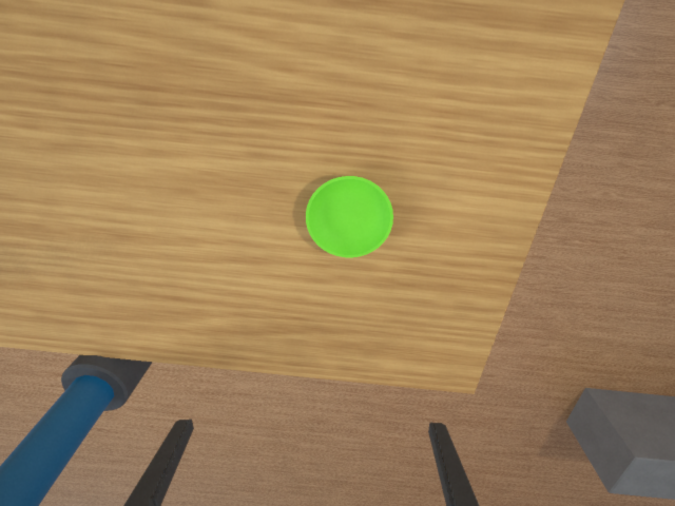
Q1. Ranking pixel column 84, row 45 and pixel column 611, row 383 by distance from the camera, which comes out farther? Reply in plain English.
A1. Of pixel column 84, row 45 and pixel column 611, row 383, the more remote from the camera is pixel column 611, row 383.

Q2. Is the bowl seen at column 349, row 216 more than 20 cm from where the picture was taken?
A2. Yes.

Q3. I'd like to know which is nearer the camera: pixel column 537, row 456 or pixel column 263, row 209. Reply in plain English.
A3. In this photo, of pixel column 537, row 456 and pixel column 263, row 209, the one closer to the camera is pixel column 263, row 209.

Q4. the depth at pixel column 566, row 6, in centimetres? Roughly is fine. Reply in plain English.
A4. Pixel column 566, row 6 appears at a camera distance of 30 cm.

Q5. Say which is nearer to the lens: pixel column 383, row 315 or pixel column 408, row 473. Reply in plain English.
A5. Comparing how far pixel column 383, row 315 and pixel column 408, row 473 are from the camera, the nearer is pixel column 383, row 315.

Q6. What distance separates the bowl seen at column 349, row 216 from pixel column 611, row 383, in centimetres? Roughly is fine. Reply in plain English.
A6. A straight line from the bowl seen at column 349, row 216 to pixel column 611, row 383 would be 142 cm long.

